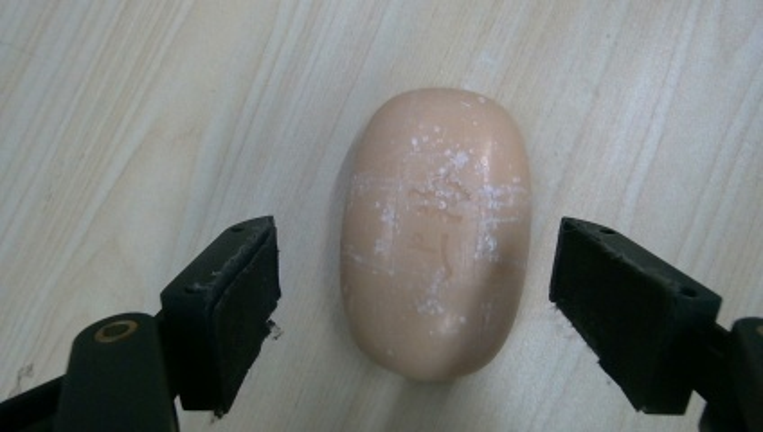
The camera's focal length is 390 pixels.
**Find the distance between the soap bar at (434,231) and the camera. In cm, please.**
I'd say 11 centimeters.

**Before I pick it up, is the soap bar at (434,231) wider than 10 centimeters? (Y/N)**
N

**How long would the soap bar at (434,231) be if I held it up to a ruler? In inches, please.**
I'd say 4 inches.

